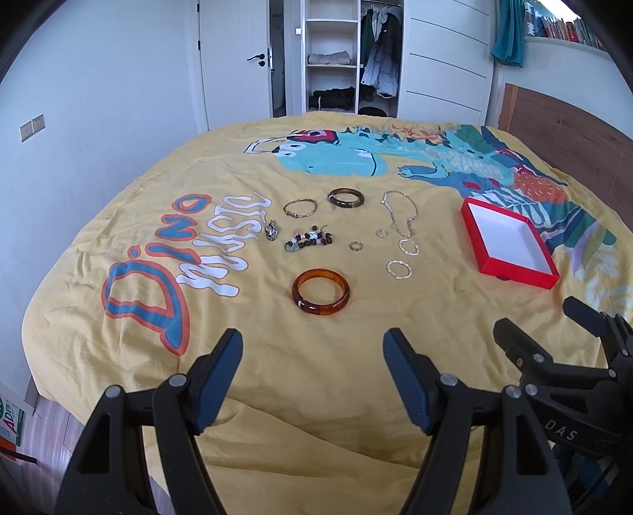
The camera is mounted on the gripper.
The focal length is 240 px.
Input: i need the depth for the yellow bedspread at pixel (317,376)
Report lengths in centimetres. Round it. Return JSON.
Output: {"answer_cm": 24}
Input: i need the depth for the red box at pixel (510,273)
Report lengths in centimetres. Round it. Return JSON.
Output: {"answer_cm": 33}
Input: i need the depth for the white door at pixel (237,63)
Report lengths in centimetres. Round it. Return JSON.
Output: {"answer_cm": 141}
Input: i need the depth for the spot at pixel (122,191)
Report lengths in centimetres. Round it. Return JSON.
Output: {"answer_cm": 63}
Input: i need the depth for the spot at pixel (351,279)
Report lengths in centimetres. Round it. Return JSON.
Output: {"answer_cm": 34}
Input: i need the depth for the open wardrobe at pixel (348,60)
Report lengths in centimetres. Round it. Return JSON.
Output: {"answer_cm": 123}
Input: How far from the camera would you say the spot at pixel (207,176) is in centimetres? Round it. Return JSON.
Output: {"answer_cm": 59}
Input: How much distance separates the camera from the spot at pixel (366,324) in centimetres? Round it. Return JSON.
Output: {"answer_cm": 28}
